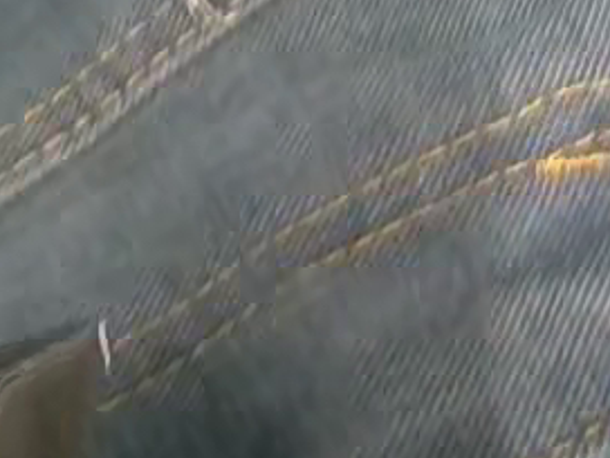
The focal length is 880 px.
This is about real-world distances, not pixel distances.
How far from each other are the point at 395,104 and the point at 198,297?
34mm

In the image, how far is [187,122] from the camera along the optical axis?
11.5 cm

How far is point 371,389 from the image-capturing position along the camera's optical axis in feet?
0.32

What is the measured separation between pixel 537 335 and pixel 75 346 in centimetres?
5.3

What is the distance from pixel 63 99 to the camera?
119 millimetres

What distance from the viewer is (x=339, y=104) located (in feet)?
0.36

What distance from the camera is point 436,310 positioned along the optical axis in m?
0.10

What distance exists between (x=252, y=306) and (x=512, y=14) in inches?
1.93

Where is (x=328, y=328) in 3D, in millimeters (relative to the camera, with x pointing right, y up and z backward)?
(3, -12, -102)

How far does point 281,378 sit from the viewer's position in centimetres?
10.1

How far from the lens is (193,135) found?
11.4 centimetres

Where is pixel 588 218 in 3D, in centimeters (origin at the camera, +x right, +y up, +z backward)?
(3.3, 0.1, -10.0)

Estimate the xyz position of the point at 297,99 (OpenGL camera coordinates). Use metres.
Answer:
(-0.001, 0.016, -0.113)

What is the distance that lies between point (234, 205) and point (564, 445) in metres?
0.05

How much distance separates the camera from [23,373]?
0.08 m

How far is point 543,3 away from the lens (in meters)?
0.11

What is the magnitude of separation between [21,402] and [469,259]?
51 mm

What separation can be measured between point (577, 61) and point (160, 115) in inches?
2.08
